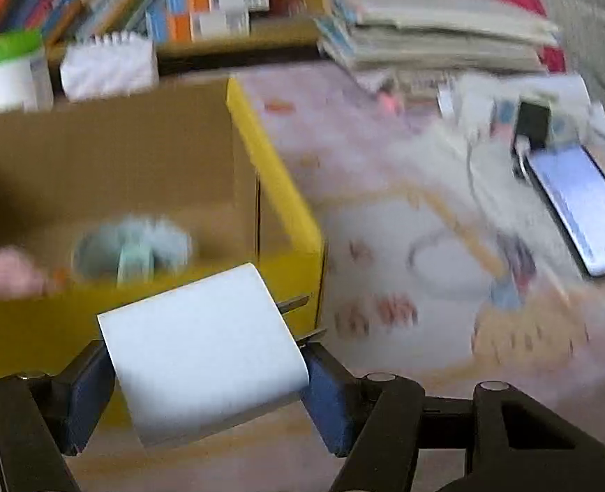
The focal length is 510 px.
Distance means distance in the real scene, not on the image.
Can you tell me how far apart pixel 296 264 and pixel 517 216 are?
311mm

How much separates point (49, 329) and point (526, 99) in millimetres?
545

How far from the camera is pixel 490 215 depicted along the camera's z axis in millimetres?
470

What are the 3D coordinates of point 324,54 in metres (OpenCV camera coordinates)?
(0.041, -0.295, 0.776)

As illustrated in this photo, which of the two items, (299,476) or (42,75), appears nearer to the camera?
(299,476)

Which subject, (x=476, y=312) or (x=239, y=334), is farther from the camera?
(x=476, y=312)

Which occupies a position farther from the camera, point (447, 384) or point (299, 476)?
point (447, 384)

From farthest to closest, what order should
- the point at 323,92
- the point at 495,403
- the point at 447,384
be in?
the point at 323,92 > the point at 447,384 > the point at 495,403

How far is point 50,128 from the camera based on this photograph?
36.5 cm

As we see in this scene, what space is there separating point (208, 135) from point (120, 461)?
0.854 ft

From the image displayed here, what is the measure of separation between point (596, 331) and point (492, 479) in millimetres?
368

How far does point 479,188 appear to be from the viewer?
501 millimetres

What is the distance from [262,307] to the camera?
13.3 centimetres

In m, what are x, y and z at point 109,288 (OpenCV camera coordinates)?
(-0.080, 0.018, 0.207)

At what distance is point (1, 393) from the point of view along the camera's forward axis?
80 mm

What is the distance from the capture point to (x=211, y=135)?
413 millimetres

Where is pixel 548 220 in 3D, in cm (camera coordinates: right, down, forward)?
(23.6, -2.2, 45.7)

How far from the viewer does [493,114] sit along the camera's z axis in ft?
1.858

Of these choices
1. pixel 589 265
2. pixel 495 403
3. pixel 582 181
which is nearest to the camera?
pixel 495 403

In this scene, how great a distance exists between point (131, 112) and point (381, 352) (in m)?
0.257

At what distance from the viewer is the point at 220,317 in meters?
0.131

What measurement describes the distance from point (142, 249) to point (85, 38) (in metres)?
0.505

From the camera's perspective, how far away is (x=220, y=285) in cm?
13.6
